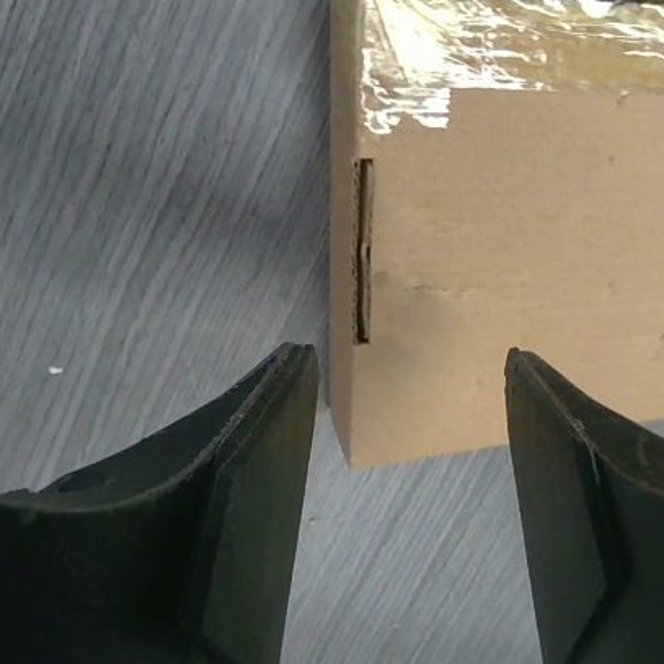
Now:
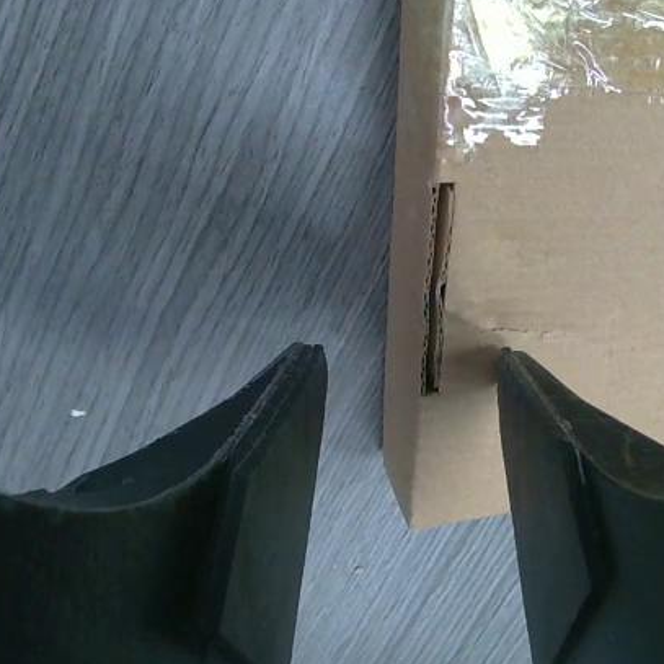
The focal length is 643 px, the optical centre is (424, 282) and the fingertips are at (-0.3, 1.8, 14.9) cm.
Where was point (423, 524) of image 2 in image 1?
[362, 464]
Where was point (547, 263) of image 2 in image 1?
[459, 229]
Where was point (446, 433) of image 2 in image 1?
[378, 380]
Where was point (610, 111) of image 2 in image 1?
[506, 98]
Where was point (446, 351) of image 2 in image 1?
[374, 306]
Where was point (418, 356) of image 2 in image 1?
[349, 310]
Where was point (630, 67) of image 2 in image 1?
[520, 61]
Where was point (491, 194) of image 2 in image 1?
[406, 169]
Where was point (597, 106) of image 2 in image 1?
[494, 94]
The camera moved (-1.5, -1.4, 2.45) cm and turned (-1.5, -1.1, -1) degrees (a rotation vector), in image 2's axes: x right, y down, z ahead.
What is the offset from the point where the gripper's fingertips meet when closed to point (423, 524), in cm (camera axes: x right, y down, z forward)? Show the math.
Match in image 1: (362, 464)
Lens distortion: small
With the camera's turn undone = (362, 464) rotated by (1.5, 1.1, 1) degrees = (372, 445)
Disparity in y = 445 - 524 = -79 px
Pixels from centre = 445 - 282 = 163 px
Depth = (focal length * move down - pixels from centre * move ahead) / disparity = (643 * (-1.4) - 163 * 2.45) / (-79) = (-900.2 - 399.35) / (-79) = -1299.55 / (-79) = 16.4 cm
Right of the camera = (x - centre x) * depth / focal length = (423 - 424) * 16.4 / 643 = 0.0 cm
Down from the camera = (y - centre y) * depth / focal length = (524 - 282) * 16.4 / 643 = 6.2 cm
Offset = (right, down, depth) - fingertips = (0.0, 6.2, 16.4) - (-0.3, 1.8, 14.9) = (0.3, 4.4, 1.5) cm
Is that point where the fingertips would close? no
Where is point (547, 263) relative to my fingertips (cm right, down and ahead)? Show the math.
Match in image 1: (459, 229)
Lens distortion: small
With the camera's turn undone = (459, 229) rotated by (1.5, 1.1, 1) degrees = (473, 213)
Disparity in x = 473 - 547 = -74 px
Pixels from centre = 473 - 424 = 49 px
Depth = (focal length * move right - pixels from centre * move ahead) / disparity = (643 * (-1.5) - 49 * 2.45) / (-74) = (-964.5 - 120.05) / (-74) = -1084.55 / (-74) = 14.7 cm
Right of the camera = (x - centre x) * depth / focal length = (547 - 424) * 14.7 / 643 = 2.8 cm
Down from the camera = (y - centre y) * depth / focal length = (263 - 282) * 14.7 / 643 = -0.4 cm
Offset = (right, down, depth) - fingertips = (2.8, -0.4, 14.7) - (-0.3, 1.8, 14.9) = (3.1, -2.2, -0.2) cm
Is that point where the fingertips would close? maybe
